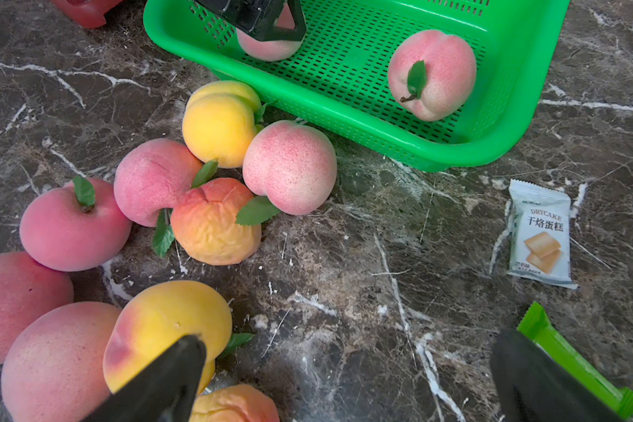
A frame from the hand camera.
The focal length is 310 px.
- In the wrist camera image, does the peach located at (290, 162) need to be moved right or left to be at the white snack packet?
- Right
- Going from the white snack packet located at (540, 205) to the leaf located at (211, 166), what are the camera-frame left/right, up/down and forward/back distances?
- Left: 29.5 cm, up: 3.3 cm, back: 1.0 cm
- Is the peach too broad to fit between fingers with a 6 cm opening? True or false?
- True
